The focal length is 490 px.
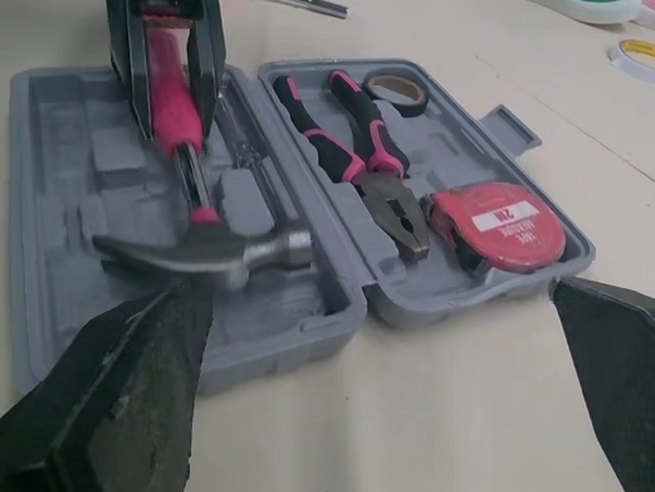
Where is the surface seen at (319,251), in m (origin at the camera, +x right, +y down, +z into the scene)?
(-0.003, 0.002, 0.220)

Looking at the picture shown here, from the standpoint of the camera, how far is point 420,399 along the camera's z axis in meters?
0.198

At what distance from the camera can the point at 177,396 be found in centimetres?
8.0

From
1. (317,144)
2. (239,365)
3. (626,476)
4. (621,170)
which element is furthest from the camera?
(621,170)

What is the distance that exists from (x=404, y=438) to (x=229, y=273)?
0.090 meters

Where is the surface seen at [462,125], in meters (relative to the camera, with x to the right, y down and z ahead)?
(0.086, -0.077, 0.312)

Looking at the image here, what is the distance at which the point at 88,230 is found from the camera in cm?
21.0

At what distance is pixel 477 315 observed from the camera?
23.0 cm

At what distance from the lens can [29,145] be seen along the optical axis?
0.764 feet

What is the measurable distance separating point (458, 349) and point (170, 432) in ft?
0.536

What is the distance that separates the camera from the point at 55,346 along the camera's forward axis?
0.176 m

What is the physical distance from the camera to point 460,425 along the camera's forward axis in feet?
0.632

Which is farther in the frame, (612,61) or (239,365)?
(612,61)

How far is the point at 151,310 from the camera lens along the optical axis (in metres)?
0.077

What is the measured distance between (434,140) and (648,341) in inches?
9.95

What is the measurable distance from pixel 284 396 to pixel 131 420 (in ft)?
0.434

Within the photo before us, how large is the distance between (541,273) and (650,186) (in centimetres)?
17.5

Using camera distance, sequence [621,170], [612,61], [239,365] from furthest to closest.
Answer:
[612,61] > [621,170] > [239,365]

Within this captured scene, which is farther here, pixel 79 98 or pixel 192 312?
pixel 79 98

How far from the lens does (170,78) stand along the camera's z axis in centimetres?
25.0

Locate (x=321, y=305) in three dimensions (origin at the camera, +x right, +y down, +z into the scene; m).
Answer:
(-0.002, 0.024, 0.209)

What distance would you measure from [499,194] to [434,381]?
0.109m

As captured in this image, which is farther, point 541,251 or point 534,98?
point 534,98
